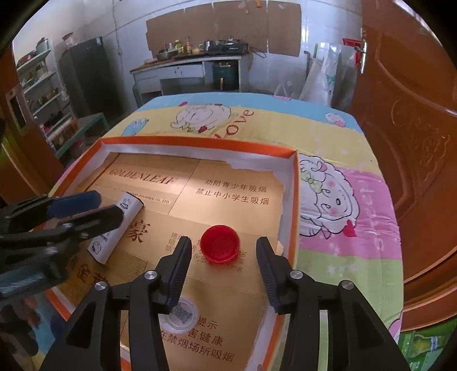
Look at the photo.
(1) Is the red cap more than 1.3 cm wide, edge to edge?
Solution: Yes
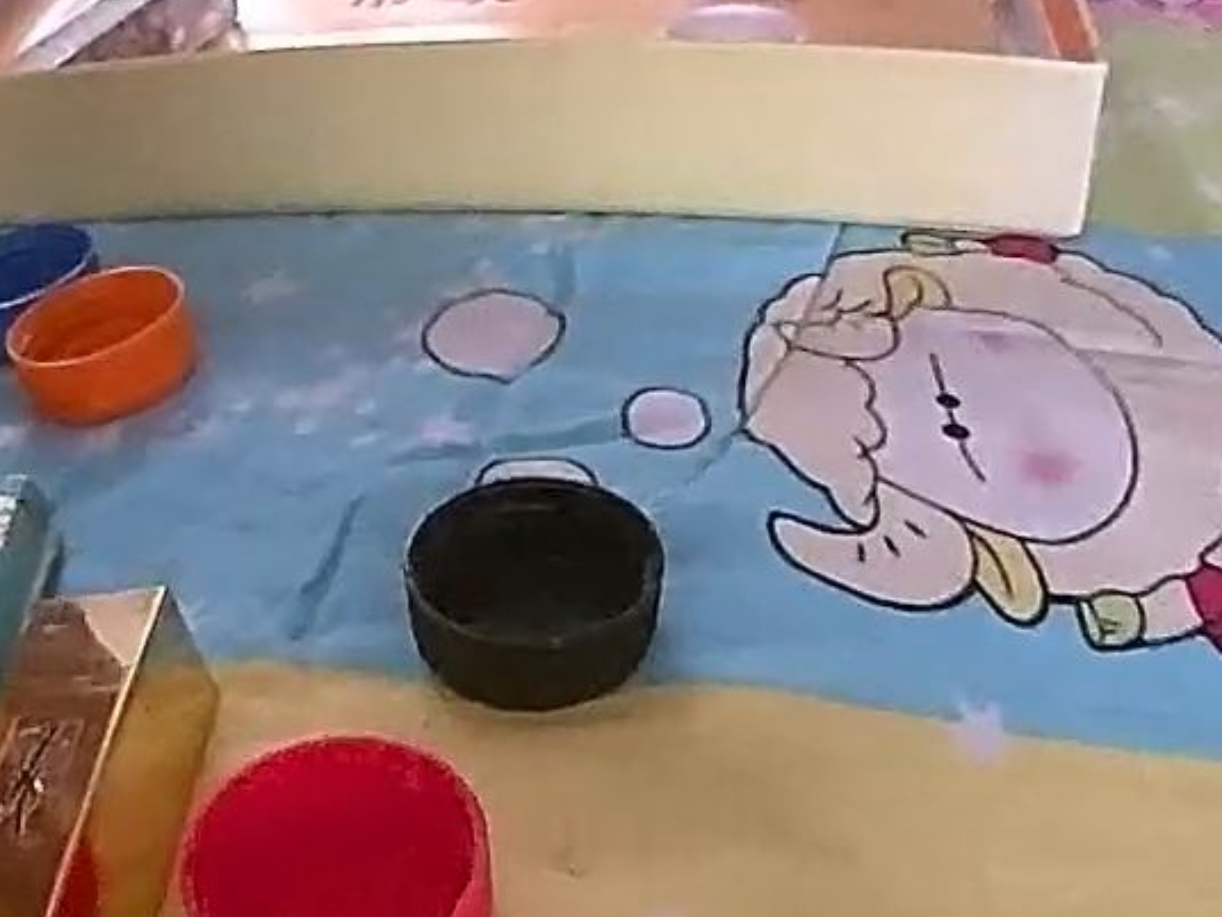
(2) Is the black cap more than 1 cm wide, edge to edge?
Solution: Yes
